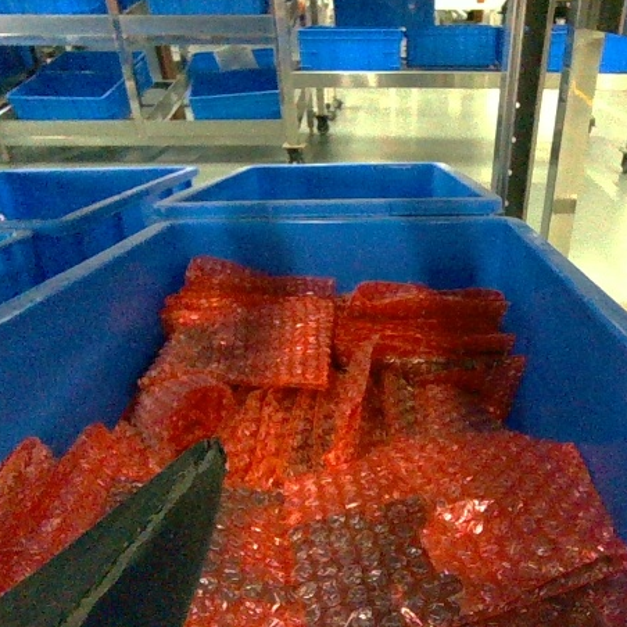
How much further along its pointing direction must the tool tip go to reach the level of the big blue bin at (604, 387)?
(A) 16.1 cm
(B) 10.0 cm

(A) 16.1 cm

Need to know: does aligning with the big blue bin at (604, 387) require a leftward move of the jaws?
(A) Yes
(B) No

(B) No

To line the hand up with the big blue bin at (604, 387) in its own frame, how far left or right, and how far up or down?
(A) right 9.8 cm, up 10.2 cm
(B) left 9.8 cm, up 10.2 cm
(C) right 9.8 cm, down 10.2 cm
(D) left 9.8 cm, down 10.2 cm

(C) right 9.8 cm, down 10.2 cm

